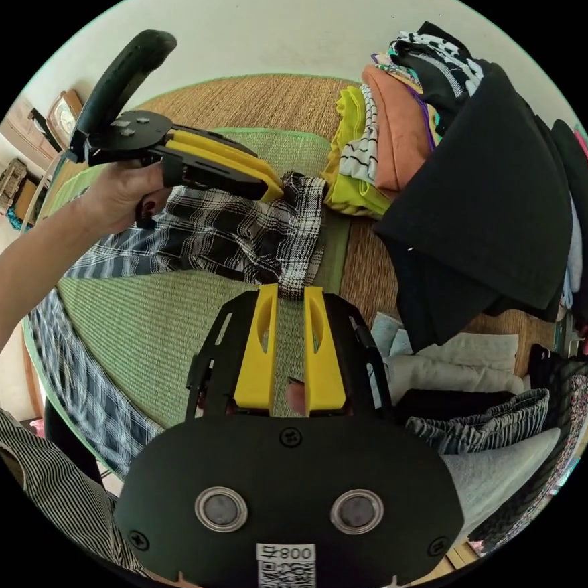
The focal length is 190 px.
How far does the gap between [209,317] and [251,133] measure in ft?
0.817

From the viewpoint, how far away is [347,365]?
0.231 ft

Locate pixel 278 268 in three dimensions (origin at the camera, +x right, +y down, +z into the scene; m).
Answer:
(-0.013, -0.022, 0.165)

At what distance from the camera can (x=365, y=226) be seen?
0.595ft

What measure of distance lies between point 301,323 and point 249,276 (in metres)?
0.065

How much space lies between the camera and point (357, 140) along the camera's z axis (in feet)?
0.443

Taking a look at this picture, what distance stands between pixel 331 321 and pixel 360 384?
34mm

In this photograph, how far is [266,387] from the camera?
0.205ft

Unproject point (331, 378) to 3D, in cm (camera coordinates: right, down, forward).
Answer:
(1.5, 3.2, 6.7)

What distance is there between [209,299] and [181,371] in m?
0.084

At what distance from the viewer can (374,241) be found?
7.05 inches

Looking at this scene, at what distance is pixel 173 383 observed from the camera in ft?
0.538

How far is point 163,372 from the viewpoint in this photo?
0.166 metres

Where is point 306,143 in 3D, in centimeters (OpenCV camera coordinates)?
(1.6, -19.1, 19.4)

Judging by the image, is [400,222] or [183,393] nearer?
[400,222]

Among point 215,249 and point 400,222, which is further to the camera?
point 215,249

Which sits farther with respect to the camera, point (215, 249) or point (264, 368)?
point (215, 249)

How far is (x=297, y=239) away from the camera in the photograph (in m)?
0.164

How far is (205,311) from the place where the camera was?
0.565 ft

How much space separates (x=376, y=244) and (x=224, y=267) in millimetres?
155

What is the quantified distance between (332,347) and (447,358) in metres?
0.147
